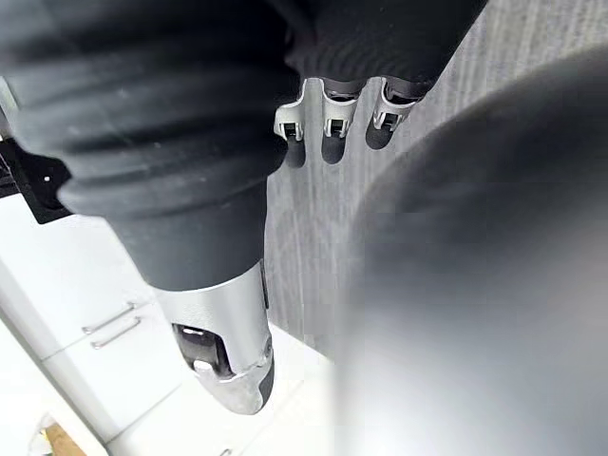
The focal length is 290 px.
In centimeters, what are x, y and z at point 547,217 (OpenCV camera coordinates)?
(10.4, -0.9, 11.8)

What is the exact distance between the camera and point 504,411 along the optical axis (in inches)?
3.58

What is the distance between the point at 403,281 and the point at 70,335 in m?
0.898

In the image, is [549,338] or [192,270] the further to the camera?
[549,338]

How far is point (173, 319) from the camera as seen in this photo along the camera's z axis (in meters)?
0.081

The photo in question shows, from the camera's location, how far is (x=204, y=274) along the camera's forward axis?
2.83 inches

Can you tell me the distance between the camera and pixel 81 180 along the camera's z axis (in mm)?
55

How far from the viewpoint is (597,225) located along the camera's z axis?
106mm

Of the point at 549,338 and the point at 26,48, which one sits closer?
the point at 26,48

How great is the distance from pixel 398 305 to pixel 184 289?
9.4 cm

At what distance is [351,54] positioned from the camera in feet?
0.259

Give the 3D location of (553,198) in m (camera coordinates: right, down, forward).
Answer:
(0.109, -0.017, 0.121)

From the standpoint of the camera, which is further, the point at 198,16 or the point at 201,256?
the point at 201,256

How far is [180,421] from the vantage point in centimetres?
97.2

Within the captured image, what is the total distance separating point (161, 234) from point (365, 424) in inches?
4.12

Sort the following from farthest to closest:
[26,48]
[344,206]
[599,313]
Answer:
1. [344,206]
2. [599,313]
3. [26,48]

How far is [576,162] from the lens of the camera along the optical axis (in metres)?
0.125

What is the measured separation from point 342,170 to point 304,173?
0.131 metres

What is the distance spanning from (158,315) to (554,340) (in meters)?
0.998

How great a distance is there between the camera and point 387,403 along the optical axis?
0.365 feet

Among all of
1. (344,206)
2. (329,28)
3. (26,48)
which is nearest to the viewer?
(26,48)

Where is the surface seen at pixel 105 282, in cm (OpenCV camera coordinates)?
(-51.3, 11.9, 77.7)

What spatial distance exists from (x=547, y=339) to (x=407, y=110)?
0.364 feet
